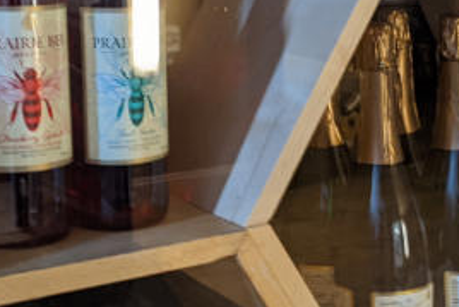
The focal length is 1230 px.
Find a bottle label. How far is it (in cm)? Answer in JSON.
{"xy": [23, 88], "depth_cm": 84.1}
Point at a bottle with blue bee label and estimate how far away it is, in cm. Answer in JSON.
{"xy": [117, 62], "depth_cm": 87.6}
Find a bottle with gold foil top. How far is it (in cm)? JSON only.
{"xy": [19, 47], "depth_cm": 84.0}
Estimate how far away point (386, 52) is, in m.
1.070
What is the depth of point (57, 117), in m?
0.855
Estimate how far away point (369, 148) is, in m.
1.121
